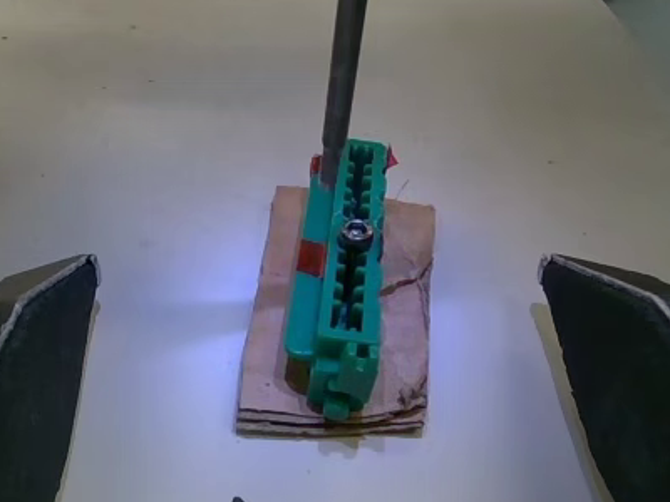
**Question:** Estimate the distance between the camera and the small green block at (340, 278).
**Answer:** About 9.6 cm.

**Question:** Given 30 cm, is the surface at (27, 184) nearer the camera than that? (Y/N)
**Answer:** Y.

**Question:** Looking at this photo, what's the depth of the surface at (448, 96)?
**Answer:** About 15.8 cm.

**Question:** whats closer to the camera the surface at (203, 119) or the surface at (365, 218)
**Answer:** The surface at (365, 218).

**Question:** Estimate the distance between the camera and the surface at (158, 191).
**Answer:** About 12.7 cm.

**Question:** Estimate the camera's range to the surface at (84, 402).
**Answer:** About 9.5 cm.

